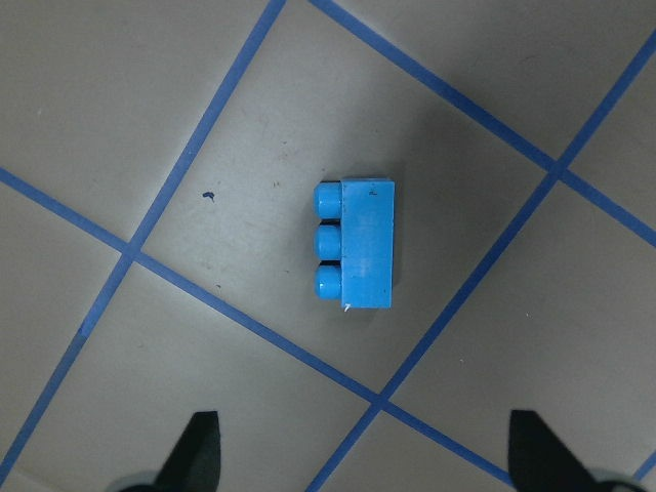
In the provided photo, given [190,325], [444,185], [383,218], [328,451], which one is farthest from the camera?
[328,451]

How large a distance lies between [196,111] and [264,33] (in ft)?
0.25

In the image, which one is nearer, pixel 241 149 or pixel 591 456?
pixel 241 149

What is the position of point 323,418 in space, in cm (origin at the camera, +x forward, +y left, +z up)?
(41.5, 0.6, -14.9)

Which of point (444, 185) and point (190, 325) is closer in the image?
point (444, 185)

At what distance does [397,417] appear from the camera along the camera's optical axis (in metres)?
0.41

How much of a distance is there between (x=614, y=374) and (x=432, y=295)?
0.574ft

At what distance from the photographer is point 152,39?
0.34 m

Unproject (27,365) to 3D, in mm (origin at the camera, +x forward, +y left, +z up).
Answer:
(402, 257, -100)

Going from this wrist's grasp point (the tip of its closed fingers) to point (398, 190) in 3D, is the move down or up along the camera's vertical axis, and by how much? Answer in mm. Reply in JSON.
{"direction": "up", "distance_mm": 102}

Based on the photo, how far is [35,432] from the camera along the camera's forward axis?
41.7cm

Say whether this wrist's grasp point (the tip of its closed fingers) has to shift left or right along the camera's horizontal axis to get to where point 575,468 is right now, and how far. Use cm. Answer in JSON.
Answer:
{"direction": "right", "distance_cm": 4.6}

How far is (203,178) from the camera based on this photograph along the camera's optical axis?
0.37 m

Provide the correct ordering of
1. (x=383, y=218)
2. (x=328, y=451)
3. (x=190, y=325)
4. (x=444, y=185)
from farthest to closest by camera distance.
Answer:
(x=328, y=451) → (x=190, y=325) → (x=444, y=185) → (x=383, y=218)

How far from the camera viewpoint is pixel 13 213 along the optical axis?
0.37 m

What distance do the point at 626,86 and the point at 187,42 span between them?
1.064ft

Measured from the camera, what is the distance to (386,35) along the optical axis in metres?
0.34

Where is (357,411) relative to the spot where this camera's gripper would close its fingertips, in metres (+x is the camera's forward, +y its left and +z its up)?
(0.253, -0.011, -0.085)

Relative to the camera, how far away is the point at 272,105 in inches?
13.93

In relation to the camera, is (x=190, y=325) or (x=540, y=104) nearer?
(x=540, y=104)

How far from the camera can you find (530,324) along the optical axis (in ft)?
1.29

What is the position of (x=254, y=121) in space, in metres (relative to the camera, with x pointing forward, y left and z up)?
(0.357, 0.057, 0.095)

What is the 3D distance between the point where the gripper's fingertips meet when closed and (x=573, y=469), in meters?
0.07

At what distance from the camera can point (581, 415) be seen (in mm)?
415

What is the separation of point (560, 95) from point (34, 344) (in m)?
0.46

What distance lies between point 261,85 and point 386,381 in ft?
0.85

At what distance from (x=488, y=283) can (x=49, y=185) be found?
354mm
